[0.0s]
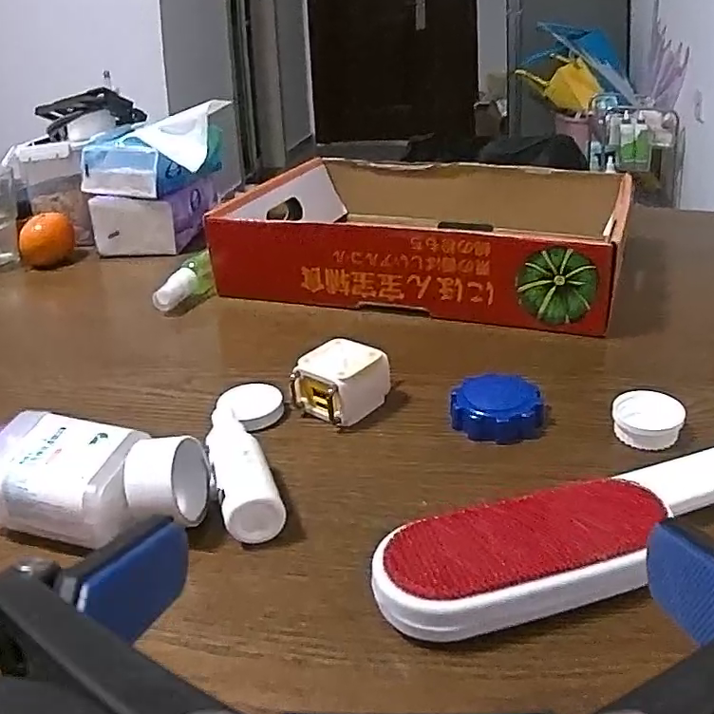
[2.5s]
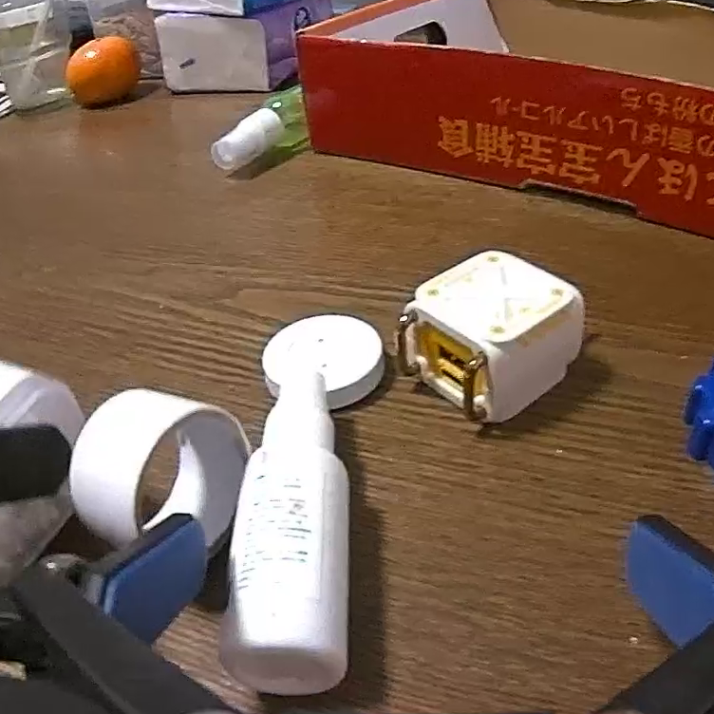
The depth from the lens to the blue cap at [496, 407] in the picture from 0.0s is 39.0 cm.
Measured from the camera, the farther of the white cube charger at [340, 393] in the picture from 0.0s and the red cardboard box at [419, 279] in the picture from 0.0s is the red cardboard box.
